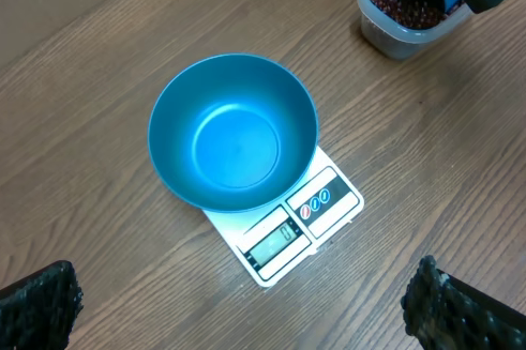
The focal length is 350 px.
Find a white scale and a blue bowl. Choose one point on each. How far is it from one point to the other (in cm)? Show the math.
White scale: pixel (274, 233), depth ~ 38.7 cm
Blue bowl: pixel (234, 128), depth ~ 41.2 cm
Offset across the image ~ 12.7 cm
Depth offset = 41.2 - 38.7 = 2.5 cm
Distance = sqrt(offset across the image**2 + depth offset**2) = sqrt(12.7**2 + 2.5**2) = 12.9 cm
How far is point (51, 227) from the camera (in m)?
0.423
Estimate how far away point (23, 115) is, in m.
0.478
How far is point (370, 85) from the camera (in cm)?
45.8
